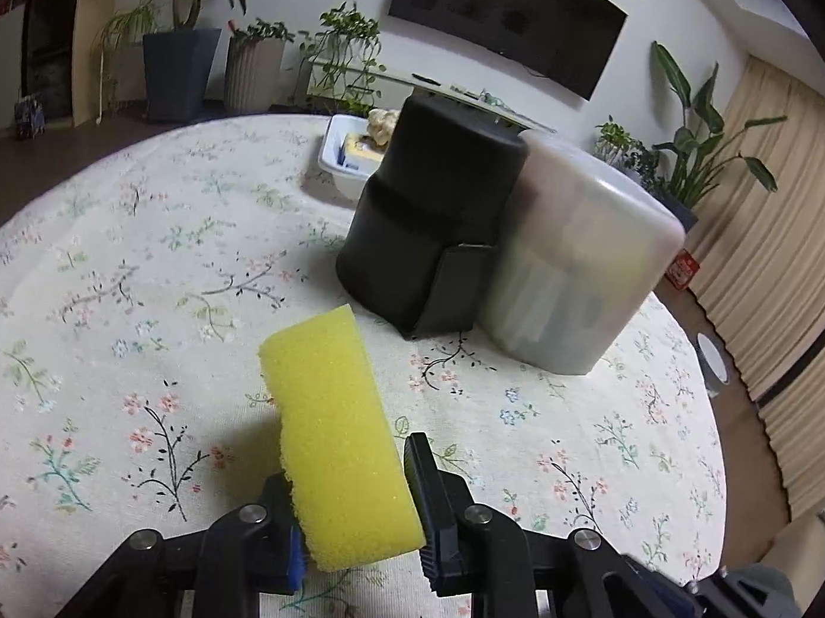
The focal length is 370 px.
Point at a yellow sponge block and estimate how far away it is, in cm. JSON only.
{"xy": [354, 506], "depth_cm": 7.5}
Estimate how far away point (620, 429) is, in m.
0.200
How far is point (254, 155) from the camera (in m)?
0.308
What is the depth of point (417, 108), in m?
0.141
